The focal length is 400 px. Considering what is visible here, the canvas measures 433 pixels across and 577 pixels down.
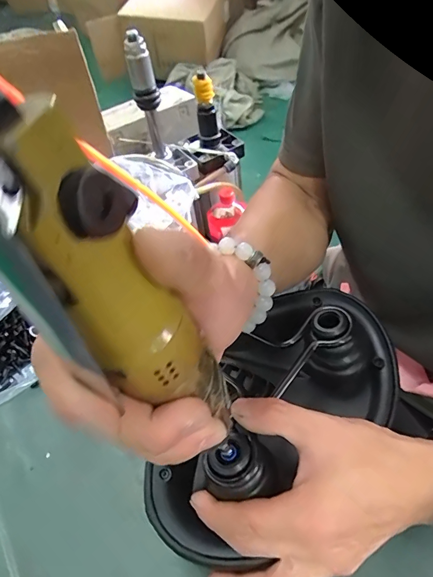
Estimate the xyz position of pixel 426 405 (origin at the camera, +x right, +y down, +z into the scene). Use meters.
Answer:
(0.227, 0.126, 0.437)

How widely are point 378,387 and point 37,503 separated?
12.23 inches

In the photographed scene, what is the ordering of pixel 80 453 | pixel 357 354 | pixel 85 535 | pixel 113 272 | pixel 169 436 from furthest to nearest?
pixel 80 453, pixel 85 535, pixel 357 354, pixel 169 436, pixel 113 272

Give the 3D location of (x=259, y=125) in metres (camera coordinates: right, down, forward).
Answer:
(0.223, -0.844, 2.088)

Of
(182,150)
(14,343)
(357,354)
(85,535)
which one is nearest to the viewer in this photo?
(357,354)

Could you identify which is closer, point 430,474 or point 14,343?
point 430,474

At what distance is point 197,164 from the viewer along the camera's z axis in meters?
0.854

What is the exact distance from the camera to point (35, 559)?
33.1 cm

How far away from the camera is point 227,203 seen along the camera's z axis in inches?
33.46

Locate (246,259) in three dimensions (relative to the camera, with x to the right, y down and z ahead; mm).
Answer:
(20, -19, 268)

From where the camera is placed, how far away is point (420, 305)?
1.291 feet

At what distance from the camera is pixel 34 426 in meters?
0.396

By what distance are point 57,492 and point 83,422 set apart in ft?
0.920

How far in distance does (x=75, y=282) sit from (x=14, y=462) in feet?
1.124

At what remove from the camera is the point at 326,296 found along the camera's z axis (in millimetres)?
366

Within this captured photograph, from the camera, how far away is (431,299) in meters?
0.374

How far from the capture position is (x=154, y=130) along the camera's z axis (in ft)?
2.704

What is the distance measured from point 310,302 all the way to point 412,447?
151 millimetres

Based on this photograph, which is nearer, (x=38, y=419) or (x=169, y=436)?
(x=169, y=436)

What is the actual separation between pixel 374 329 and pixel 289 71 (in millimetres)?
2419

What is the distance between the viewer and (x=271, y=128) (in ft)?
6.737

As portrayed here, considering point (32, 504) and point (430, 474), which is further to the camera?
point (32, 504)

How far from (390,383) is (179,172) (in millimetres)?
636
